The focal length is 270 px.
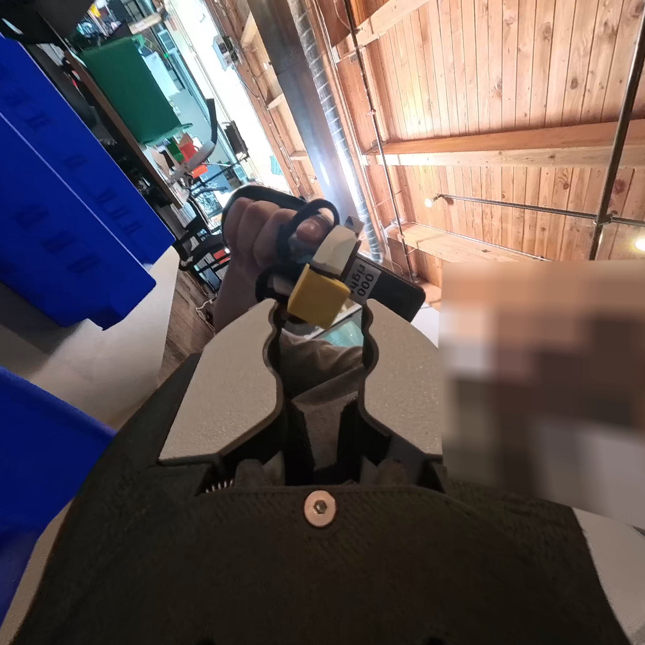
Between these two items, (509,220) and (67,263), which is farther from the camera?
(509,220)

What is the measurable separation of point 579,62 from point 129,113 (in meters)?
2.868

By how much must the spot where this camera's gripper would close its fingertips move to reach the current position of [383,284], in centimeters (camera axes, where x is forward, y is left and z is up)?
(12.4, -6.1, 2.8)

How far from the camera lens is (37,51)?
1471mm

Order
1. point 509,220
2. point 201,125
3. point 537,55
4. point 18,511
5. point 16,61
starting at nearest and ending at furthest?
1. point 18,511
2. point 16,61
3. point 537,55
4. point 509,220
5. point 201,125

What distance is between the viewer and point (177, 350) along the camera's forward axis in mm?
2088

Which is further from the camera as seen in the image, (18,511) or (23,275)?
(23,275)

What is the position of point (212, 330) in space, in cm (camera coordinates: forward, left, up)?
(318.8, 129.6, -8.9)

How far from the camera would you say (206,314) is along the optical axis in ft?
10.799

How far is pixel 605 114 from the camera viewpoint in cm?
185.0

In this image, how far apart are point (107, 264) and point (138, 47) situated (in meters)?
1.893

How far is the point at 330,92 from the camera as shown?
325.9cm

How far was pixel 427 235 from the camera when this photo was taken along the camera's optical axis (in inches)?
160.40

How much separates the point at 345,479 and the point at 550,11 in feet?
10.186

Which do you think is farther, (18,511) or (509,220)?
(509,220)

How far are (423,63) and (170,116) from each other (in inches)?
108.71

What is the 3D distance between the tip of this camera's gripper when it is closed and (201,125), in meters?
5.821

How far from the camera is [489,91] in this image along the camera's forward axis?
2415 mm

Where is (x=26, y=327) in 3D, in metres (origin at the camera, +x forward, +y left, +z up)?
(0.231, 0.253, -0.004)

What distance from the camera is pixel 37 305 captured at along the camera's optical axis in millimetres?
248

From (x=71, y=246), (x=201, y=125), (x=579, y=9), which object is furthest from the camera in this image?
(x=201, y=125)

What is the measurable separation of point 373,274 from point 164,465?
24.0cm

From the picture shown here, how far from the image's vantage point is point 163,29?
4.429 meters

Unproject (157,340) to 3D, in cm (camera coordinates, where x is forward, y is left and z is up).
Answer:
(41.6, 25.3, -2.7)

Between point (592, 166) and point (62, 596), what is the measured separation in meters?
2.703

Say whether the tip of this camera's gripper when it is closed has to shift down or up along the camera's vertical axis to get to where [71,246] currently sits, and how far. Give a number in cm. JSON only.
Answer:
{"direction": "up", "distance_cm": 5.6}

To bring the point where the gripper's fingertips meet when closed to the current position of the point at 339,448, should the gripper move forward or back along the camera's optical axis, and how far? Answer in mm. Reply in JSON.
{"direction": "forward", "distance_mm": 162}
